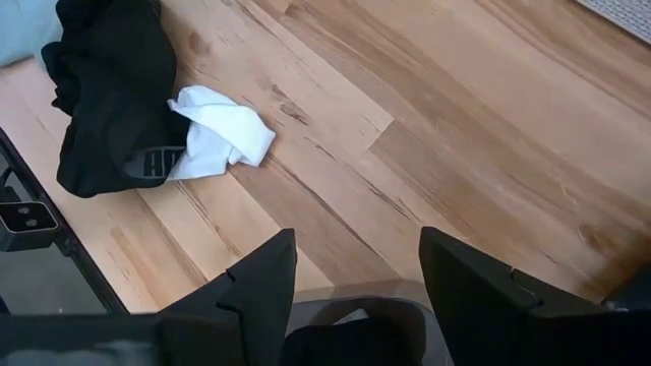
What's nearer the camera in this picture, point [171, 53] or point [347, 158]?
Point [347, 158]
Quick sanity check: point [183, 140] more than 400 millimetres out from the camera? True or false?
False
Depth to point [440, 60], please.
About 257 millimetres
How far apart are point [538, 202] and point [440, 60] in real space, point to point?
About 128 millimetres
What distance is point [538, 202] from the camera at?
About 231 millimetres
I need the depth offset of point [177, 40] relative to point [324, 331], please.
About 114 millimetres
